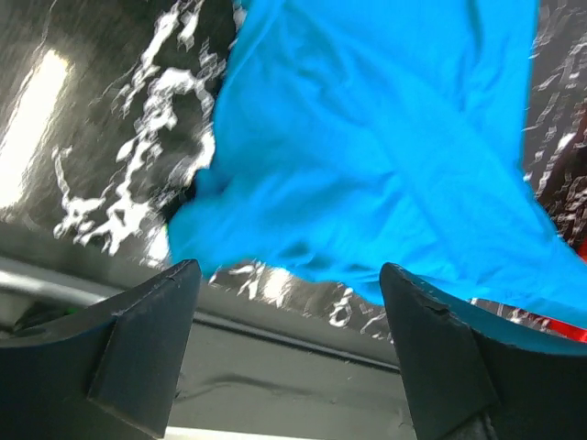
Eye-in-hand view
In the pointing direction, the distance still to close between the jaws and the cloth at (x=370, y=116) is 21.7 centimetres.
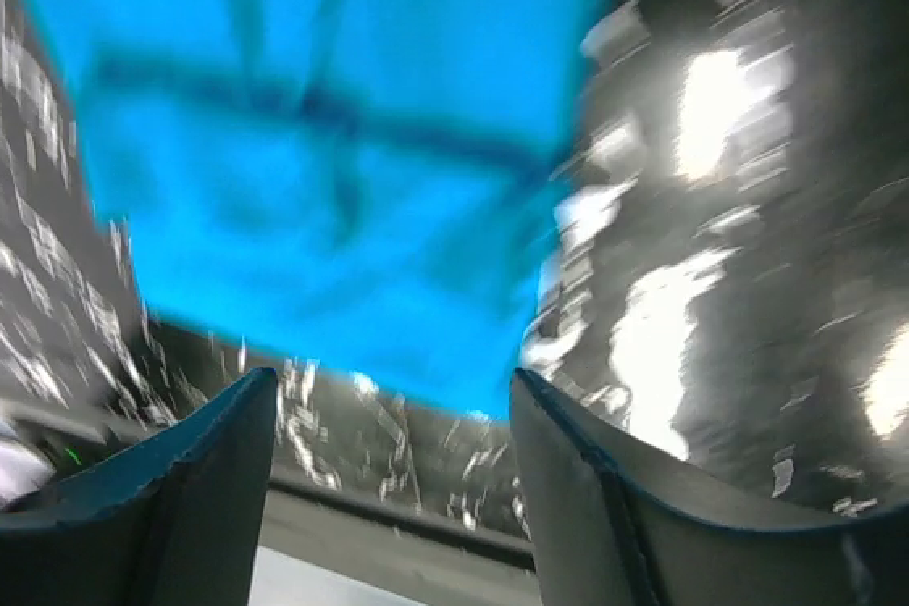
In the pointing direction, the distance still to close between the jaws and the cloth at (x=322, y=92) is 10.7 centimetres.
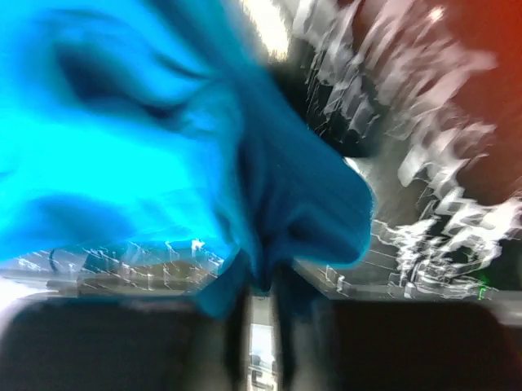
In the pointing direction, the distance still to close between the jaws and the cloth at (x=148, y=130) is 1.4 centimetres.
